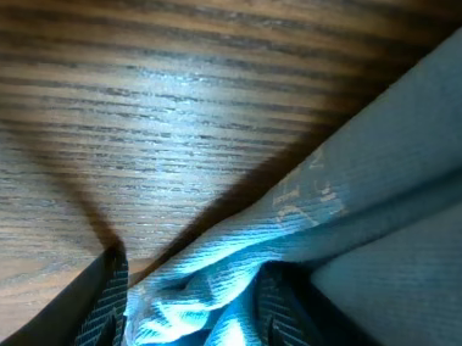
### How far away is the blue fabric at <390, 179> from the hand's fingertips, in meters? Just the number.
0.050

